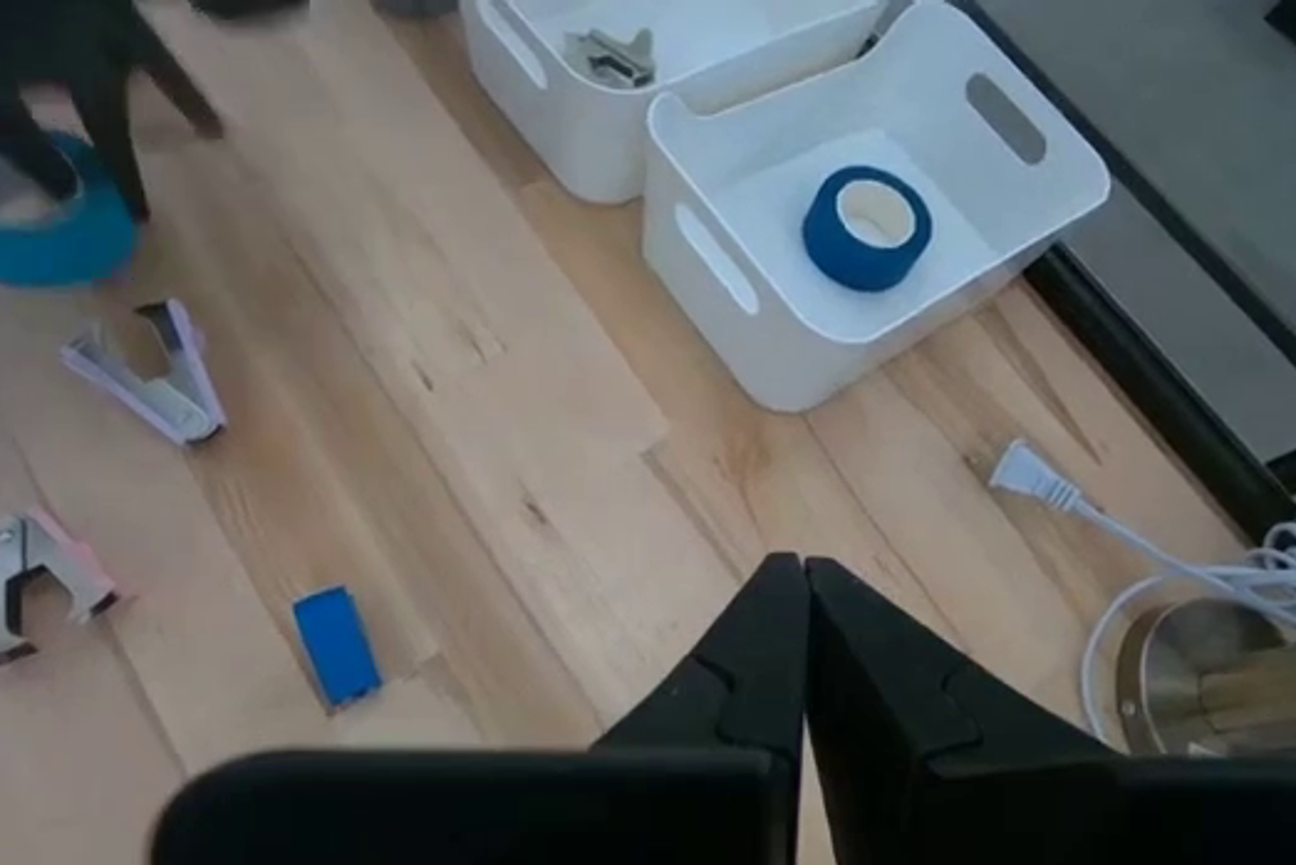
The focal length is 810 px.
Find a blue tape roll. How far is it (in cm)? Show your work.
Pixel: (866, 221)
Edges: (813, 200), (918, 257)
Apparent size = sqrt((918 - 813)^2 + (257 - 200)^2) = 119 px
Actual size: about 5.9 cm
Distance from the camera = focal length * actual size / apparent size = 810 * 5.9 / 119 = 40.2 cm
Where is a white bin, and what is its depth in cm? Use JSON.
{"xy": [801, 333], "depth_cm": 31.3}
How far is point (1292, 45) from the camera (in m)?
2.213
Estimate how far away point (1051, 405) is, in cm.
42.1
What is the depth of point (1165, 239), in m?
1.755
